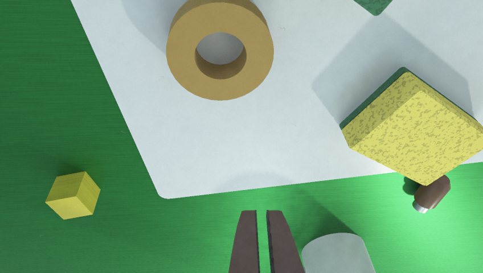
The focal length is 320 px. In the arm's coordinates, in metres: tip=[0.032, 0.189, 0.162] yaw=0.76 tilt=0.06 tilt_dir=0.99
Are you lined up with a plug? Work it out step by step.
Plug: pixel (431, 194)
Going straight down, the gripper lands at: (243, 86)
Error right in the image ≈ 0.191 m
Error up in the image ≈ -0.133 m
Image right, in the arm's axes = (cos(yaw), sin(yaw)) = (cos(0.76), sin(0.76)) = (0.725, 0.689)
Image up, in the arm's axes = (-sin(yaw), cos(yaw)) = (-0.689, 0.725)
Move = error right × image right + error up × image up = 0.191 × (0.725, 0.689) + (-0.133) × (-0.689, 0.725) = (0.230, 0.035) m
Target = tip + move = (0.032, 0.189) + (0.230, 0.035) = (0.262, 0.224) m
Distance to move = √(0.230² + 0.035²) = 0.233 m
Lined up (within 0.02 m)? 0.233 ≥ 0.02, so no
